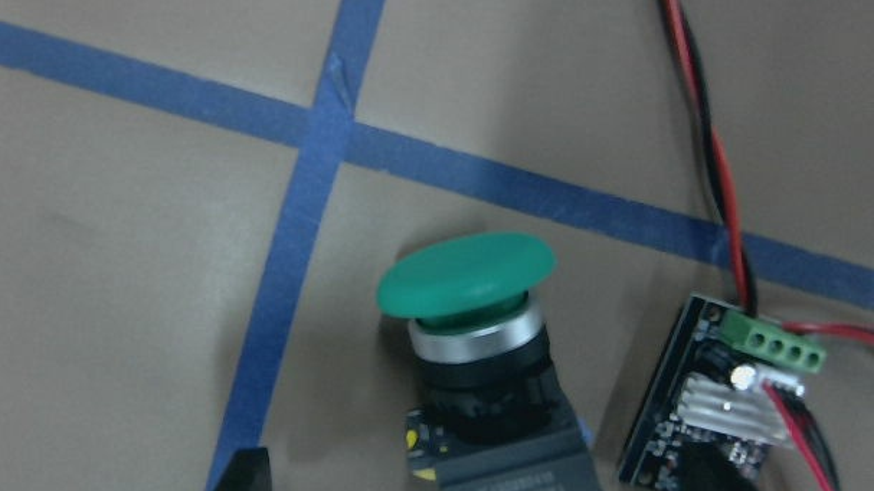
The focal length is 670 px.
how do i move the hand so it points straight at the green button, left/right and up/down Shift 0.2 cm left and 5.0 cm up.
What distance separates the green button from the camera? The green button sits about 13.0 cm away.
